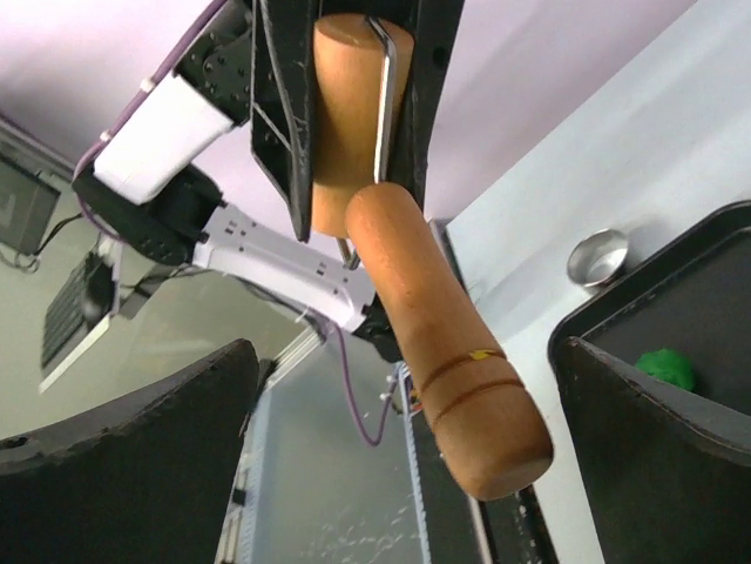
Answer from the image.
How much space is there between your fingertips and the wooden roller @ (481, 411)?
Answer: 3.4 centimeters
